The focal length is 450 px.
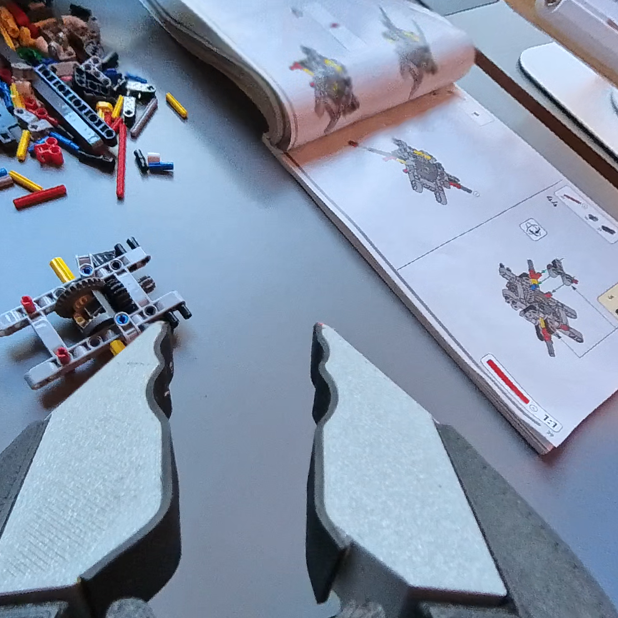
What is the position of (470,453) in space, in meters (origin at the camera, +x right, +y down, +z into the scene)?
(0.030, 0.029, 0.089)

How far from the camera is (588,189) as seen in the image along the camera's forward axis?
407 millimetres

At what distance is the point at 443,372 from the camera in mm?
273

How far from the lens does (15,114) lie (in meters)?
0.28

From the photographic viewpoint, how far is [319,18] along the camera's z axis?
0.38 metres

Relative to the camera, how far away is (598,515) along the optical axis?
0.819ft

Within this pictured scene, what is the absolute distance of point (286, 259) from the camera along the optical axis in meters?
0.29

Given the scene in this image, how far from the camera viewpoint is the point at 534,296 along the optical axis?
1.051 feet

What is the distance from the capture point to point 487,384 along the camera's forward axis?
269 mm

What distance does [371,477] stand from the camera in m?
0.08
